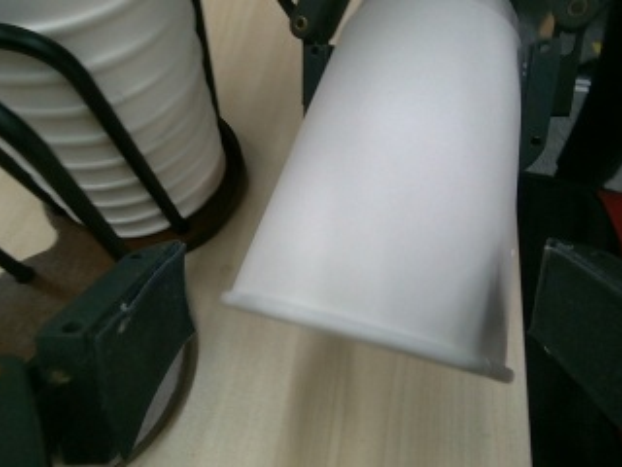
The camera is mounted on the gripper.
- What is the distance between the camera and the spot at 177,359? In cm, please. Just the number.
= 18.5
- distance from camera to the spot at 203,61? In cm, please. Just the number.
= 19.9
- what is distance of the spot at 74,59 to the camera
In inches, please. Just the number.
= 4.7
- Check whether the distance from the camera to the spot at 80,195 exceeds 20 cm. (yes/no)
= no
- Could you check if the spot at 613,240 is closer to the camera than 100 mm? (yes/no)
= no
